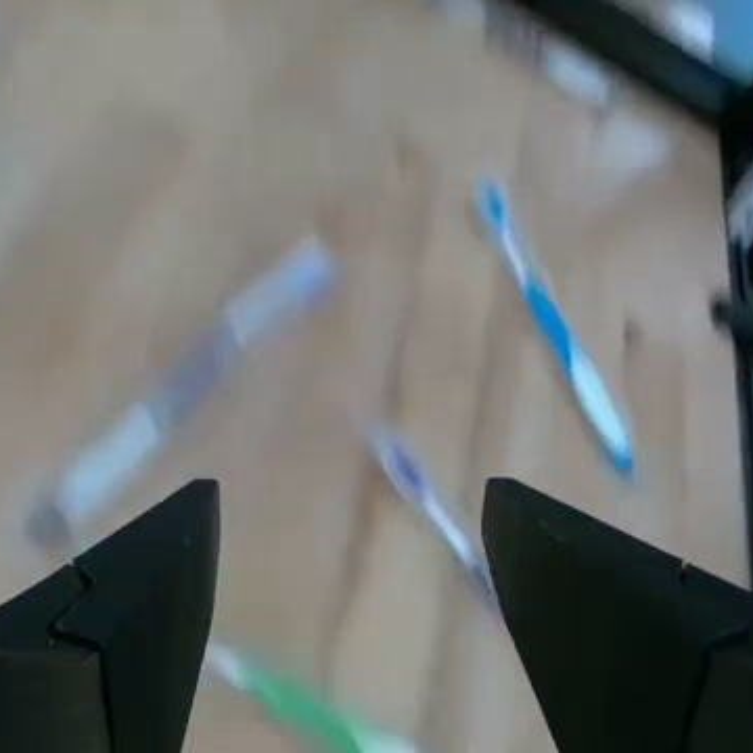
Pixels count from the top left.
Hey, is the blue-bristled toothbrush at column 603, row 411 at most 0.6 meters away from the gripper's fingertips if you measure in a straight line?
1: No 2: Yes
2
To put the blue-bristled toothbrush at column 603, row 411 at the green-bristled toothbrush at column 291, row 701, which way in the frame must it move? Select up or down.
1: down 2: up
1
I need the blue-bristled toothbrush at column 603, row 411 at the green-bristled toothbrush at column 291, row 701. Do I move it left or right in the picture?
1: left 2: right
1
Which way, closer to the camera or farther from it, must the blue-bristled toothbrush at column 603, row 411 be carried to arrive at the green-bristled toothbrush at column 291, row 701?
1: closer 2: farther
1
